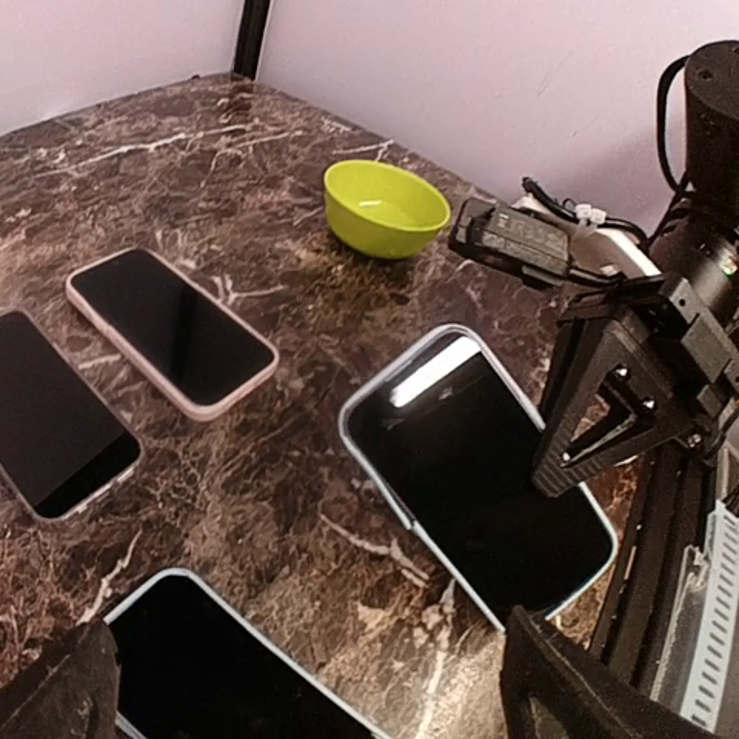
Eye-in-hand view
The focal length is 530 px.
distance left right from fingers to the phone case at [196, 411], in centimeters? 6.2cm left
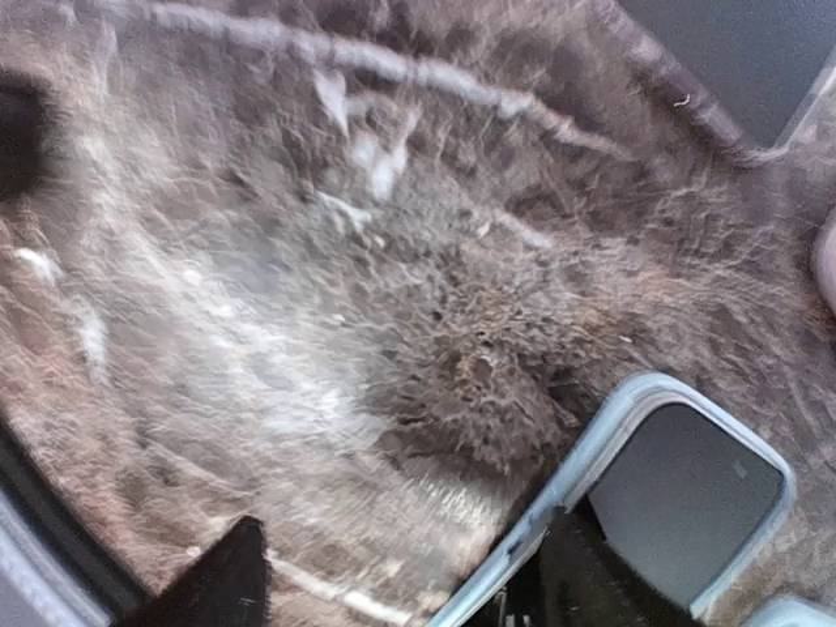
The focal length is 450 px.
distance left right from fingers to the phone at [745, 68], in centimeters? 10.0cm right
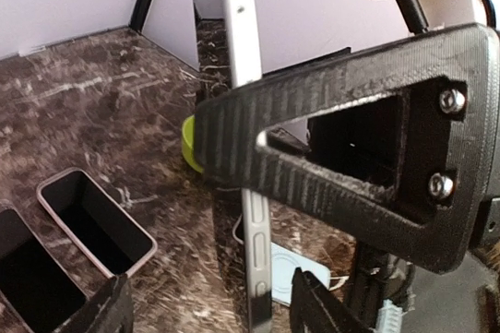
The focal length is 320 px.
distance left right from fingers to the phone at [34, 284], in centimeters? 17.5cm left
